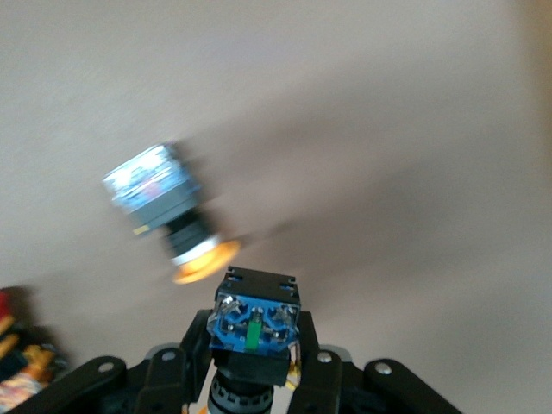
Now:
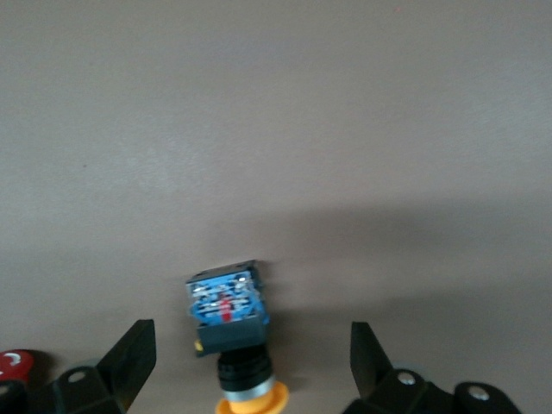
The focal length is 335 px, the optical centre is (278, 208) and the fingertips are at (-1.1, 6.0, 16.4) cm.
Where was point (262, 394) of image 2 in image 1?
[211, 249]
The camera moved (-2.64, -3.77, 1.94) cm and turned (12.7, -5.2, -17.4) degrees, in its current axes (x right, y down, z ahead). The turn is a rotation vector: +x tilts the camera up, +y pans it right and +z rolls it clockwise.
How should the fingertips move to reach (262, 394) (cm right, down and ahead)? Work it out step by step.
In image 1: (211, 249)
Lens distortion: small
Without the rotation = (211, 249) rotated by (-12.7, 5.2, 17.4) degrees = (219, 307)
Parallax in y = 307 - 394 = -87 px
Pixels from centre = 307 - 208 = 99 px
Depth = (focal length * move down - pixels from centre * move ahead) / parallax = (335 * (-3.77) - 99 * 1.94) / (-87) = (-1262.95 - 192.06) / (-87) = -1455.01 / (-87) = 16.7 cm
Right of the camera = (x - centre x) * depth / focal length = (262 - 278) * 16.7 / 335 = -0.8 cm
Down from the camera = (y - centre y) * depth / focal length = (394 - 208) * 16.7 / 335 = 9.3 cm
Offset = (right, down, depth) - fingertips = (-0.8, 9.3, 16.7) - (-1.1, 6.0, 16.4) = (0.3, 3.3, 0.3) cm
If I closed now, would that point be between the fingertips? no
